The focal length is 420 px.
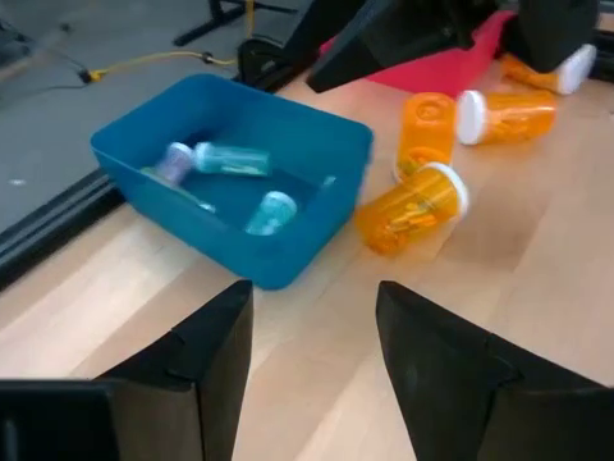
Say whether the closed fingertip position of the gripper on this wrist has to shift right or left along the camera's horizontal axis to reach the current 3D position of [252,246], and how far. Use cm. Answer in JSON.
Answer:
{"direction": "left", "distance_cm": 3.4}

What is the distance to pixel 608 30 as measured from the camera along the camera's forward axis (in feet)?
1.617

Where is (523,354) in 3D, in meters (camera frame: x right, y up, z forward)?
(0.036, -0.021, 0.072)

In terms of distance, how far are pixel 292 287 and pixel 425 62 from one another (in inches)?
11.02

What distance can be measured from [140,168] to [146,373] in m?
0.321

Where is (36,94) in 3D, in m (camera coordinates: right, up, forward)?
(-1.631, 0.823, 2.368)

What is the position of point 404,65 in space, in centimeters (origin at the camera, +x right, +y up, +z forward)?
(10.1, 17.1, 44.0)

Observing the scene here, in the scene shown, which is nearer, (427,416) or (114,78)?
(427,416)

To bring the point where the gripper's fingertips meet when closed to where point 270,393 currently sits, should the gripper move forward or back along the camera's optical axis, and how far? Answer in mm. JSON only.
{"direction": "forward", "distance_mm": 126}

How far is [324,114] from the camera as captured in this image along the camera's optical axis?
0.312 metres

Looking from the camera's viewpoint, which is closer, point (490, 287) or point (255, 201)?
point (490, 287)

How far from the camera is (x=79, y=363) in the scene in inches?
9.88

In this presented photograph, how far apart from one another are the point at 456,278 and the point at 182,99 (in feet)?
0.876

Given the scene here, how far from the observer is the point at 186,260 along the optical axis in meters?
0.307

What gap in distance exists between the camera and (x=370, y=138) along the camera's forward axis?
29.3cm

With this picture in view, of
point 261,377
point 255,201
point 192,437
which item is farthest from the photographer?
point 255,201

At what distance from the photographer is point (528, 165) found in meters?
0.367

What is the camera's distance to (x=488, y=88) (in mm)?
456

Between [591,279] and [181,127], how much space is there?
33.6 centimetres

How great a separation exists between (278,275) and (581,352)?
7.22 inches

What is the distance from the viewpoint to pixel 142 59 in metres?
2.627

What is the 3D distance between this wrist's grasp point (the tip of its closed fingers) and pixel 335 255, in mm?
197

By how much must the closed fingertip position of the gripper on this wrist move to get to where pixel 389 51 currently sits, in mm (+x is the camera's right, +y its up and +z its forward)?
(40, 112, 107)

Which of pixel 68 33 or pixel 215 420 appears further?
pixel 68 33

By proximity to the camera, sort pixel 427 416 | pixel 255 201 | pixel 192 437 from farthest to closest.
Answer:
pixel 255 201 → pixel 427 416 → pixel 192 437

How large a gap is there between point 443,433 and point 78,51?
338.3cm

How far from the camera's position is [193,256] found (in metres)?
0.309
